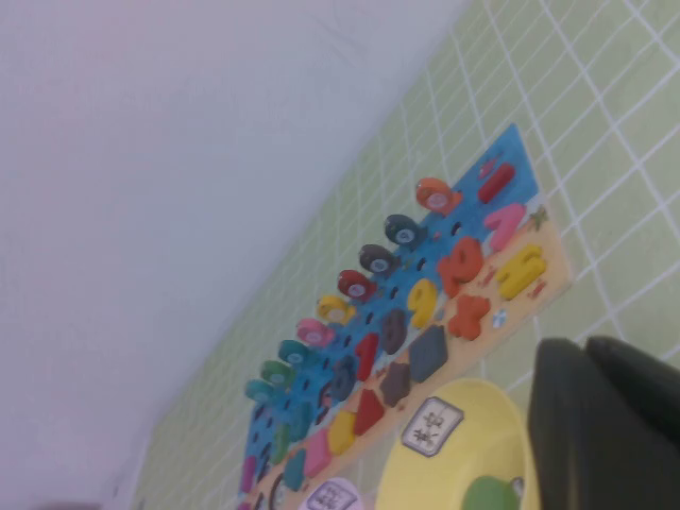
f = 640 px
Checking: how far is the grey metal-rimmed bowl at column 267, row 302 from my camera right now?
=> This photo doesn't show any grey metal-rimmed bowl.
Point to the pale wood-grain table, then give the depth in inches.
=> I'd need a view that shows the pale wood-grain table, and this one doesn't.
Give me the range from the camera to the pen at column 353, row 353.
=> I can't find the pen in this picture.
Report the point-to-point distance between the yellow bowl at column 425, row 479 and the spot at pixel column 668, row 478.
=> about 13.1 inches
